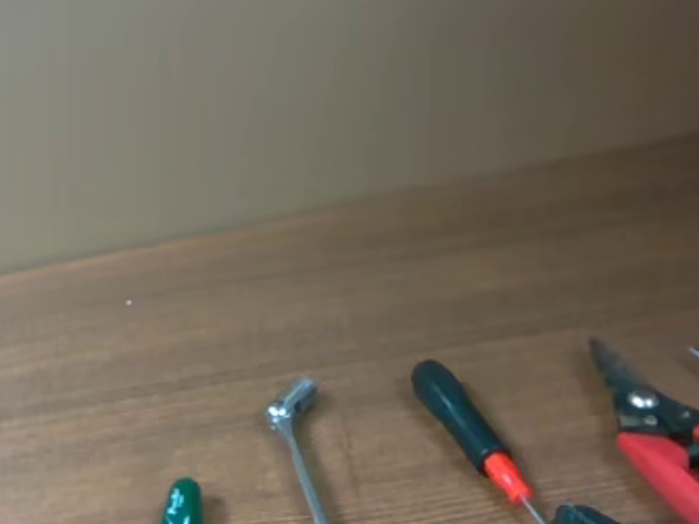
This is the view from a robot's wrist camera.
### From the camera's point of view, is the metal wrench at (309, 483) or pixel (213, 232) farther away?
Pixel (213, 232)

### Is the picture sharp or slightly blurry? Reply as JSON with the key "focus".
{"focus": "slightly blurry"}

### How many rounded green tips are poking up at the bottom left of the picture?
Just one

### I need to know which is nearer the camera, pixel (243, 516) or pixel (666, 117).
Pixel (243, 516)

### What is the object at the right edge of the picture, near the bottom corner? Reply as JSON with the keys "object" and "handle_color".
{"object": "cutting tool, like pruning shears or snips", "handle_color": "red"}

